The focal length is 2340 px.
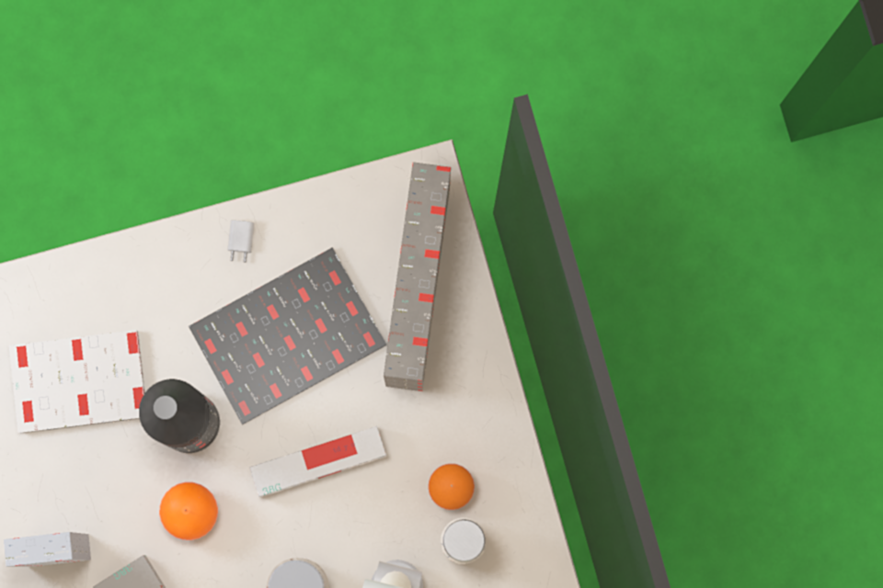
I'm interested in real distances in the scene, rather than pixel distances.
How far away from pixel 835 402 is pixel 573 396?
0.808m

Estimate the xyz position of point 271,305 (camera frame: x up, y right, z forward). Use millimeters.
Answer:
(-16, -243, 3347)

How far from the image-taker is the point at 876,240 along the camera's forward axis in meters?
4.308

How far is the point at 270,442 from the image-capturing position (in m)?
3.333

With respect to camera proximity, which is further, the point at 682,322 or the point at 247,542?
the point at 682,322

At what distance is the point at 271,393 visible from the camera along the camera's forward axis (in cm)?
333.2

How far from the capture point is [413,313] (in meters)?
3.164

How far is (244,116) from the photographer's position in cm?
432.8

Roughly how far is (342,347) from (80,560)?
1.564 ft

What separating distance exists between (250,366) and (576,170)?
1162 mm

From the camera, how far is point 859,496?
425.2cm

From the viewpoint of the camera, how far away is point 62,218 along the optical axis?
4303 mm

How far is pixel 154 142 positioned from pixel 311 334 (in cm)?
109.2

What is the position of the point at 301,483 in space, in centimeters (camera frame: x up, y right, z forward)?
(-26.9, -19.9, 330.8)

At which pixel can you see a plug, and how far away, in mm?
(240, 238), 3349 mm

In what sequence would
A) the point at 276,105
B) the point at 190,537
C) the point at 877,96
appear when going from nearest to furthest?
the point at 190,537, the point at 877,96, the point at 276,105

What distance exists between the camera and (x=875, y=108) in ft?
13.766

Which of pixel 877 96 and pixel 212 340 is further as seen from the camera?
pixel 877 96
